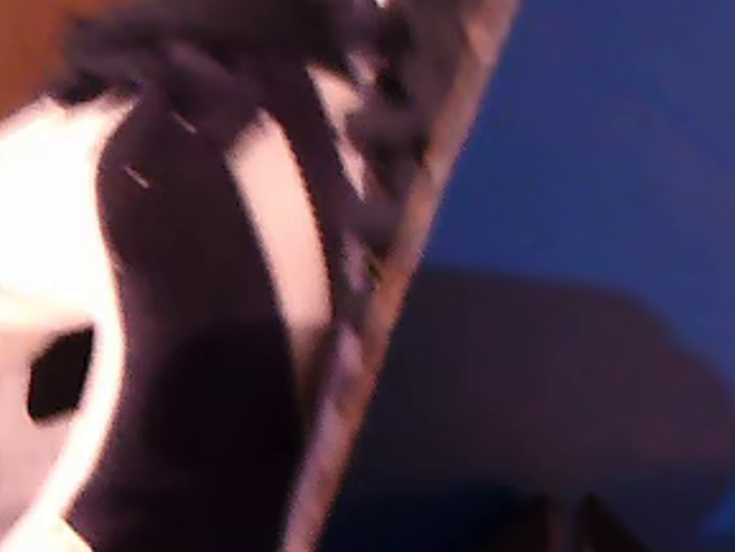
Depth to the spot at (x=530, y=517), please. Approximately 4.8 in.
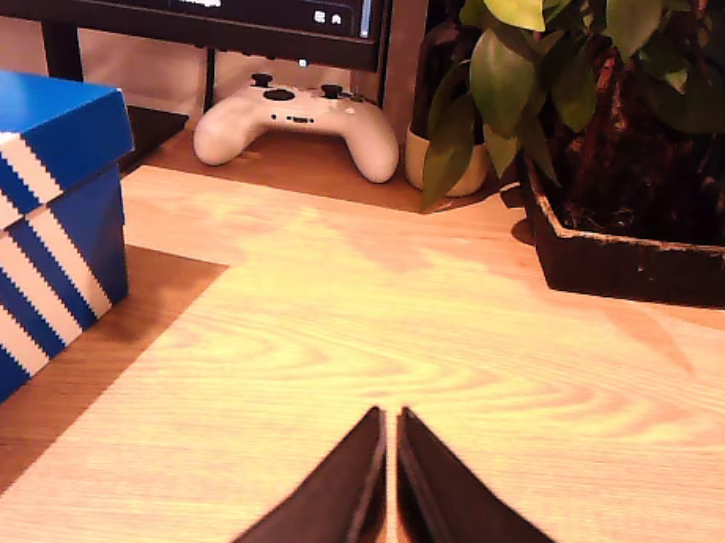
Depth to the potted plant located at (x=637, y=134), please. Approximately 18.5 in.
